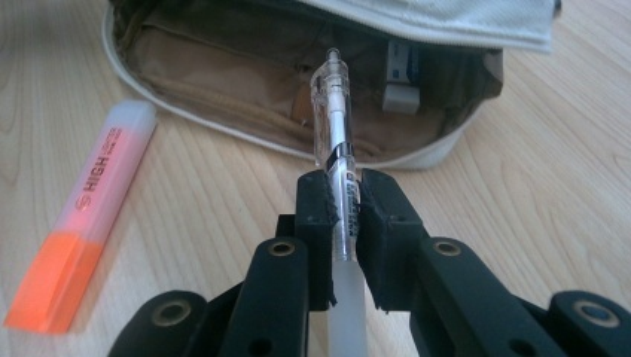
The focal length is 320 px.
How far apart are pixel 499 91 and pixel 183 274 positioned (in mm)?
169

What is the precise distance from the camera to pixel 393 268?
0.07 meters

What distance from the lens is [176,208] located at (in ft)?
0.54

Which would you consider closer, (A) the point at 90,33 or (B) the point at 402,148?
(B) the point at 402,148

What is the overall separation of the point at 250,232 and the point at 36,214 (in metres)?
0.12

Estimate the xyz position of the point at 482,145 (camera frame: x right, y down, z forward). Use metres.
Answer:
(0.088, -0.017, 0.168)

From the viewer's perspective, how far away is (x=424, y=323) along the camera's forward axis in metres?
0.07

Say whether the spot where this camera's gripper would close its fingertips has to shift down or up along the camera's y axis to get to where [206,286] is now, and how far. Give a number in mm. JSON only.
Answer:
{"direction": "down", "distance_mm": 43}

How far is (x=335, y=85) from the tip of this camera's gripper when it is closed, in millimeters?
40

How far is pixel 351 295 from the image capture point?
89 mm

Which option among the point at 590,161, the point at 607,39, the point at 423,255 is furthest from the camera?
the point at 607,39

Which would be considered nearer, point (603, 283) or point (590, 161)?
point (603, 283)

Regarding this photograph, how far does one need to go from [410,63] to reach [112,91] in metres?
0.18

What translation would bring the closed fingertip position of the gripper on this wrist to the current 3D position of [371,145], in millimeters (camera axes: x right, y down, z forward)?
(19, -23, 49)

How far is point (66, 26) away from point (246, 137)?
0.18 m

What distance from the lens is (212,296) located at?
0.14m

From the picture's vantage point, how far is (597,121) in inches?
6.69

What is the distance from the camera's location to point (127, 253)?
6.11 inches

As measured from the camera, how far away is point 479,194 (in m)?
0.16

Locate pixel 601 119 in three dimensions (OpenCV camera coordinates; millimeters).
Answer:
(152, -31, 170)

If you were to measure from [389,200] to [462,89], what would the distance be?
0.368 feet

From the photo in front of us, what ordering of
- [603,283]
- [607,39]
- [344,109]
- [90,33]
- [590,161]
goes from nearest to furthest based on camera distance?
[344,109] → [603,283] → [590,161] → [607,39] → [90,33]

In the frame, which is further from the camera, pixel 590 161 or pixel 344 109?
pixel 590 161

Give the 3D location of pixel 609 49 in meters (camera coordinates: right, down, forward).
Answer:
(0.173, -0.075, 0.189)

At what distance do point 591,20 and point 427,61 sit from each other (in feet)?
0.40

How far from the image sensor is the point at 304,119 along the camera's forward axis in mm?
168

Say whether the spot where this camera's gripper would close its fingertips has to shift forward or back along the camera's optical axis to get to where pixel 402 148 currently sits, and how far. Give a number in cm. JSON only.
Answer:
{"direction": "forward", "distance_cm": 4.8}
